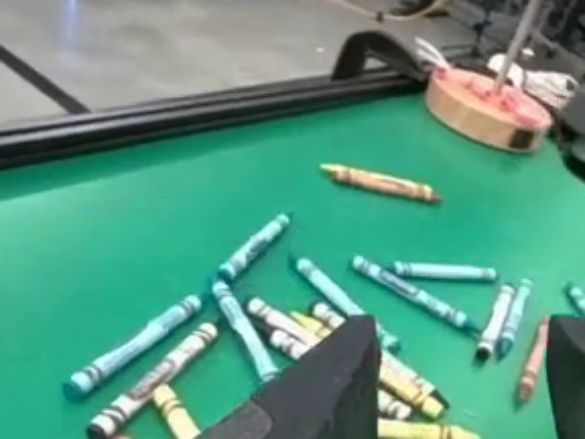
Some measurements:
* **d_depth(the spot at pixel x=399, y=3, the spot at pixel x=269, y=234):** 327.5 centimeters.
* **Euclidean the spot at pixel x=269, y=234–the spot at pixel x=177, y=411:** 14.5 centimeters.
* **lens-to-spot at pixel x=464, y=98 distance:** 65.1 centimeters.
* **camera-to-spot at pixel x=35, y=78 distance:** 192.5 centimeters.
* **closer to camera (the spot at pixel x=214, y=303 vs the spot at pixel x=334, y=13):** The spot at pixel x=214, y=303.
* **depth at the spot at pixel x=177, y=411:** 27.6 centimeters.
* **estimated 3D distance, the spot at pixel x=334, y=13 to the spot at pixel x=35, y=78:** 187.1 centimeters.
